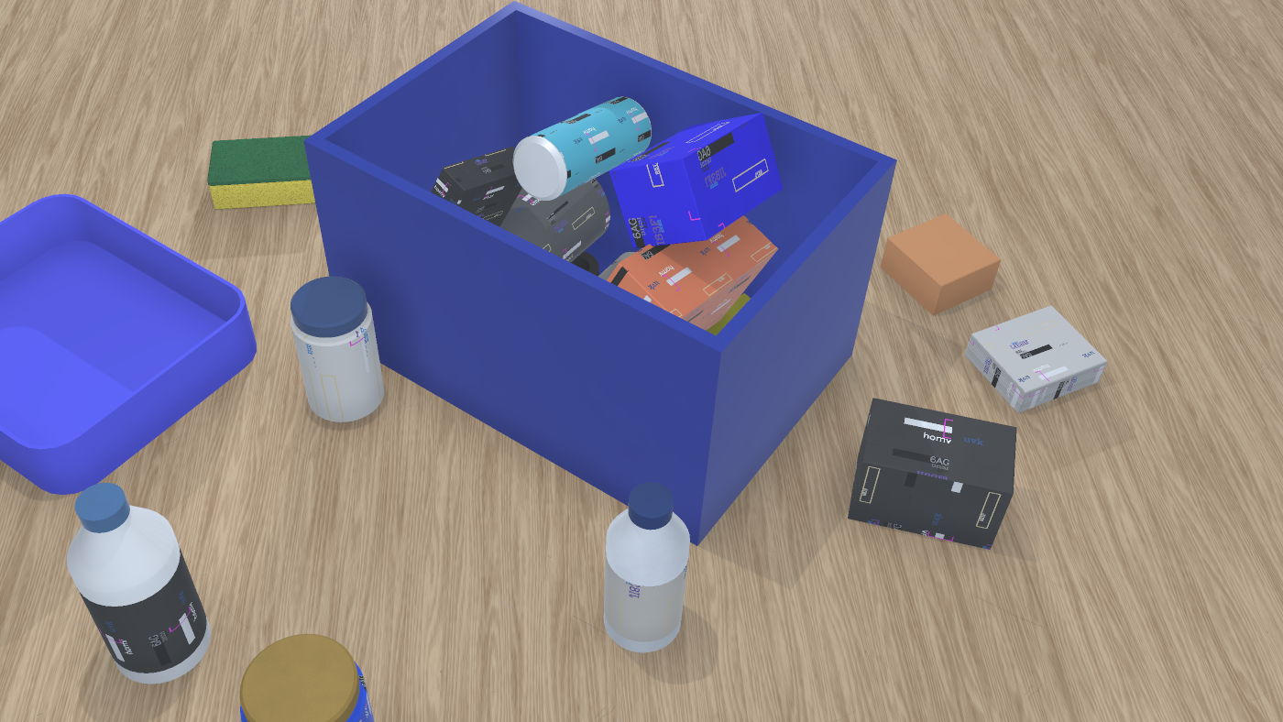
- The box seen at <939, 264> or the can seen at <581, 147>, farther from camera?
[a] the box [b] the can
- a
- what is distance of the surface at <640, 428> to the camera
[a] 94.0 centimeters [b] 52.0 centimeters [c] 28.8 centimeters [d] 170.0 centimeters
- a
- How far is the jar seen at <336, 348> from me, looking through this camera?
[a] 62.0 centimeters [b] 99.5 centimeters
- b
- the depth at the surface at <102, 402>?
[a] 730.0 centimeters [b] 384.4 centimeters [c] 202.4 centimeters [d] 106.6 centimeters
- d
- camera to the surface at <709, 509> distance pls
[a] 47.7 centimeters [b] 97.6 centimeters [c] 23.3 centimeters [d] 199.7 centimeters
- b
